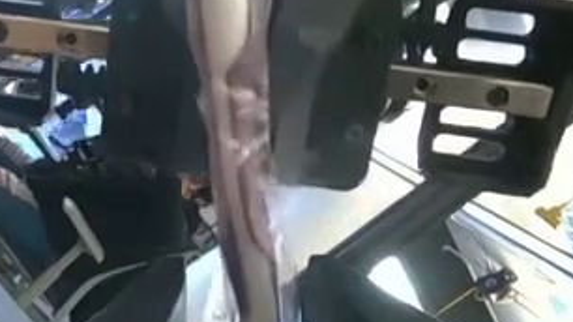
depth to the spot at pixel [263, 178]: 3.5 inches
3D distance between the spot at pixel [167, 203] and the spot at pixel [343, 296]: 87.1 inches
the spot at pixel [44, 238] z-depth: 81.1 inches
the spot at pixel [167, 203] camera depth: 88.5 inches
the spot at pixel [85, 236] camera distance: 80.6 inches
